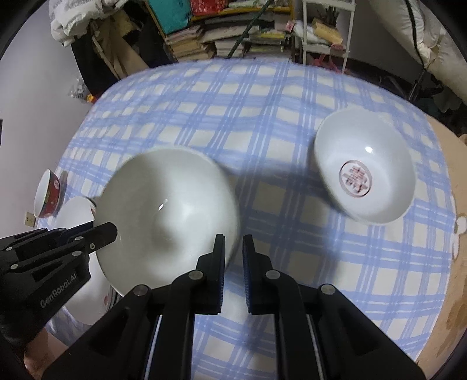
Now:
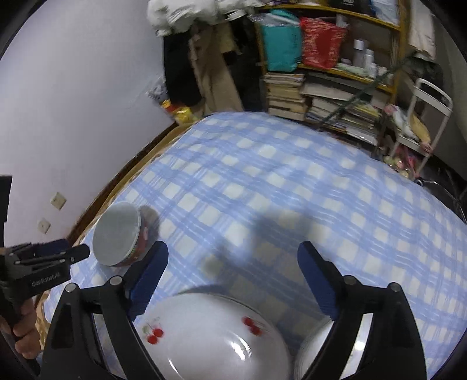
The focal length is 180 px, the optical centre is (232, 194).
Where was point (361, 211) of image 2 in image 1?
[192, 99]
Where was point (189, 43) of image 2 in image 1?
[93, 41]
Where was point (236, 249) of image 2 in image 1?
[97, 168]
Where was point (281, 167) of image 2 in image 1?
[134, 100]
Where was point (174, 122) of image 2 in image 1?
hidden
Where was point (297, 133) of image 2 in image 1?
[156, 71]
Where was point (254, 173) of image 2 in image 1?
[116, 114]
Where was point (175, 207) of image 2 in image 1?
[74, 162]
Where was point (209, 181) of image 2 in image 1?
[91, 134]
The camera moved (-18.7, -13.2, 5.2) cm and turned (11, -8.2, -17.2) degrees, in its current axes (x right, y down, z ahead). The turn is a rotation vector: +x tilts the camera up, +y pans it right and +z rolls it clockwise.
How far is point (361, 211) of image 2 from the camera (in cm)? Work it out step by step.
Same point in image 1: (192, 99)
Lens distortion: too large to triangulate
Estimated depth: about 22.8 cm
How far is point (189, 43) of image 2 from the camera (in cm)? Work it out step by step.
Same point in image 1: (93, 41)
Lens distortion: too large to triangulate
Estimated depth: about 63.5 cm
